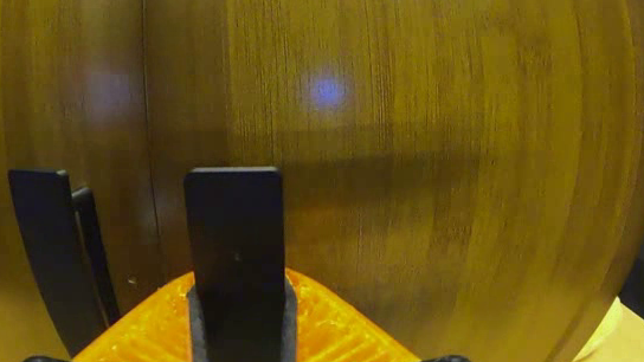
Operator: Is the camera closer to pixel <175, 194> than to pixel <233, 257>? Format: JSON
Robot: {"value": false}
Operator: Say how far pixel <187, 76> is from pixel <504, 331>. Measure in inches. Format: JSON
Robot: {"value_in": 8.8}
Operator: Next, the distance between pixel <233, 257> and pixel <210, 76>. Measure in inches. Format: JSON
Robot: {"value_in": 3.0}
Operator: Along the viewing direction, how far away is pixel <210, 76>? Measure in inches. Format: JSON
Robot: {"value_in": 5.3}
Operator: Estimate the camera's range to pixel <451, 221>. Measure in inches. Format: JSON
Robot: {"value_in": 6.3}
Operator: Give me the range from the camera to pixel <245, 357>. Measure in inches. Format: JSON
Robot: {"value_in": 4.7}
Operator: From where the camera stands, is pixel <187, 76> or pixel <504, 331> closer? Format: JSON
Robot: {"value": "pixel <187, 76>"}
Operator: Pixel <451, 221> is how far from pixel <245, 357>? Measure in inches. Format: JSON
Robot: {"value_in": 4.0}
